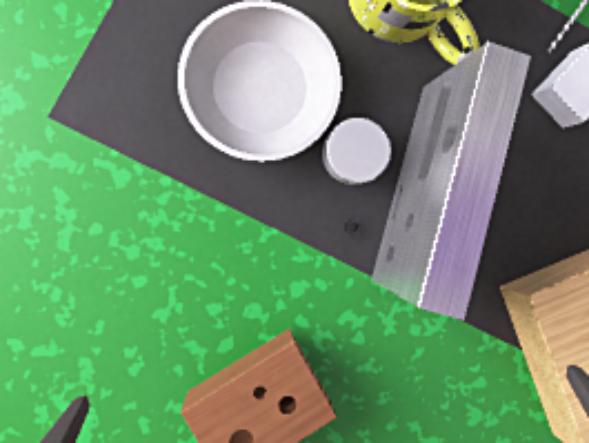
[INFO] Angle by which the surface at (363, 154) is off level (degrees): 0
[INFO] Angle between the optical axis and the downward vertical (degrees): 5
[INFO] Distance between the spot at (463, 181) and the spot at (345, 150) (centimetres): 9.9
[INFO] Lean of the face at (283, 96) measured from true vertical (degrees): 90
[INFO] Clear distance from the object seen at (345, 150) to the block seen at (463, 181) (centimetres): 1.6
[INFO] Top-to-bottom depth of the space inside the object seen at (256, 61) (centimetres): 2.1
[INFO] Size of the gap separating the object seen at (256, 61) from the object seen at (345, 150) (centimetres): 0.5
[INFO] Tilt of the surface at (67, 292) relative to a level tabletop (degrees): 0
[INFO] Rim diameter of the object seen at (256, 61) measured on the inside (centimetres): 9.7
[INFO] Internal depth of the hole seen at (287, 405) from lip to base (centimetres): 1.5
